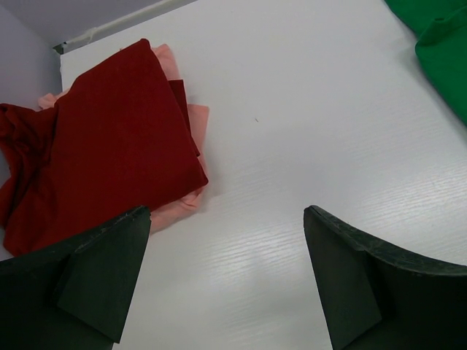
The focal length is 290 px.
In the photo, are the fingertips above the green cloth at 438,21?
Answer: no
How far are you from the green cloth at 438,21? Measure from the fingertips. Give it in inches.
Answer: 13.6 inches
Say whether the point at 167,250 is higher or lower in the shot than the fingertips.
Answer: lower
